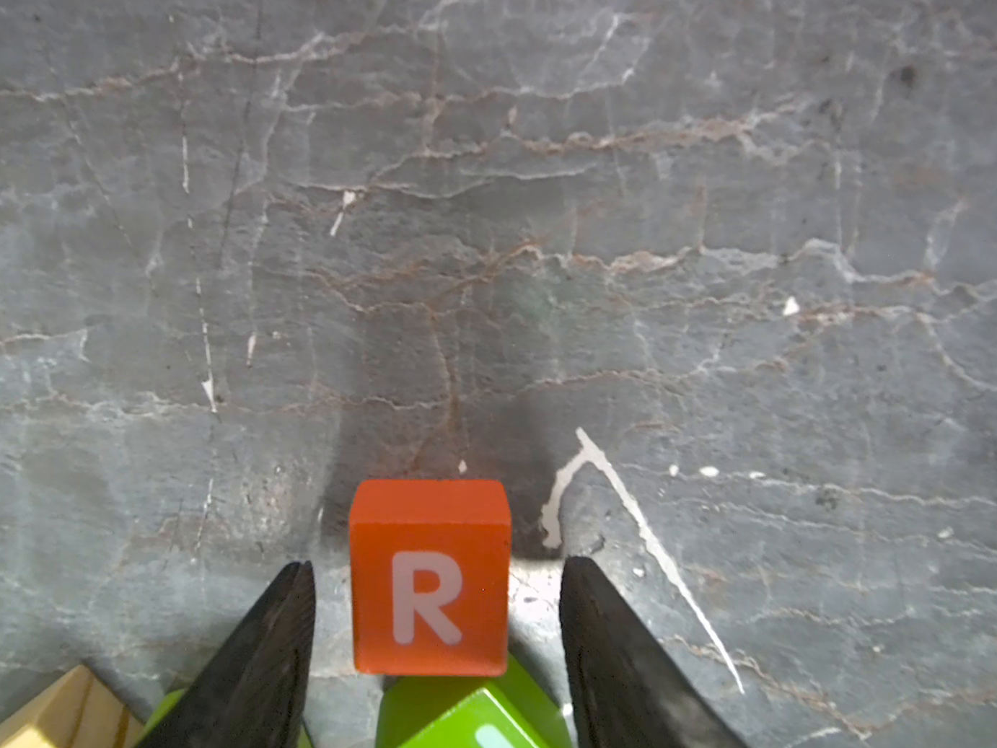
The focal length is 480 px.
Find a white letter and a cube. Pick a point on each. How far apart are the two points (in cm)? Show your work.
White letter: at (411, 561), depth ~ 8.4 cm
Cube: at (74, 729), depth ~ 10.0 cm
Difference across the image ~ 8.1 cm
Depth difference = 10.0 - 8.4 = 1.6 cm
Distance = sqrt(difference across the image**2 + depth difference**2) = sqrt(8.1**2 + 1.6**2) = 8.3 cm
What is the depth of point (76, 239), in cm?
9.4
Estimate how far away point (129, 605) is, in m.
0.106
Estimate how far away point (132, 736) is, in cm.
10.8
